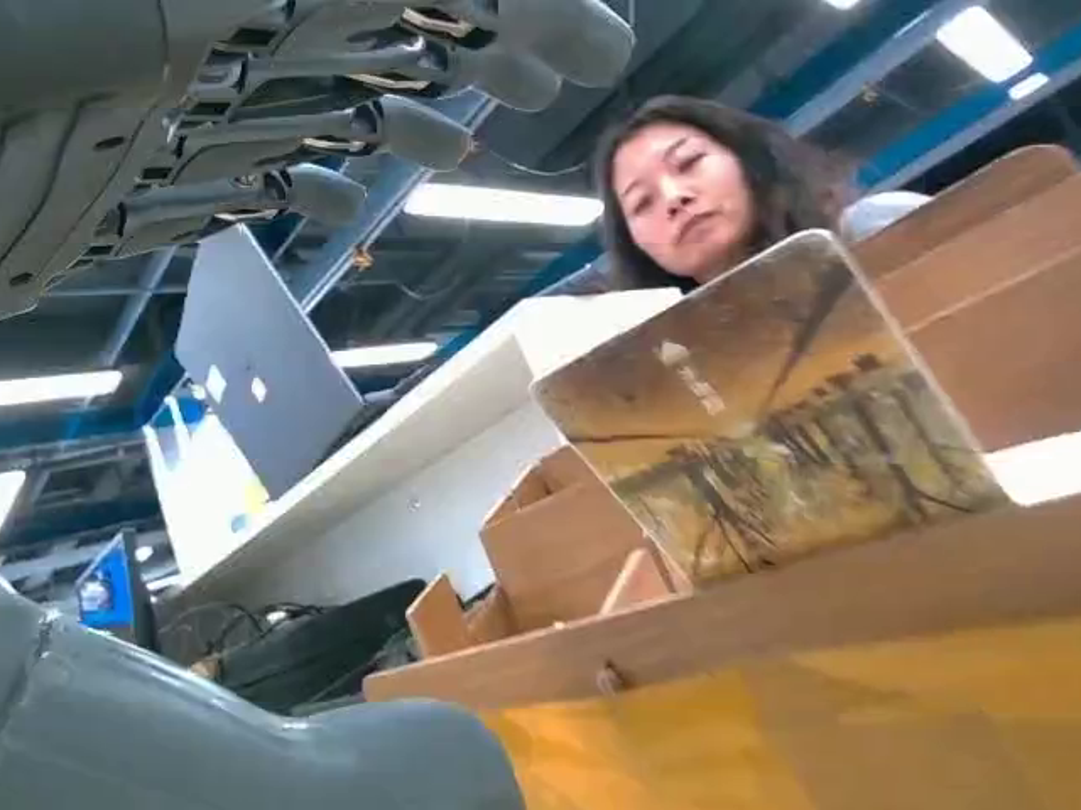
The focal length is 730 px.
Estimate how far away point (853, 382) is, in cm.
10.0
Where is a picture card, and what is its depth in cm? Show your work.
Pixel: (757, 415)
Edges: (635, 519), (917, 356)
Apparent size = √((917 - 635)² + (519 - 356)²) = 326 px
True size ≈ 5.2 cm
Distance = focal length · true size / apparent size = 730 · 5.2 / 326 = 11.6 cm
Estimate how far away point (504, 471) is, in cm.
79.9
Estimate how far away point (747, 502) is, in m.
0.118
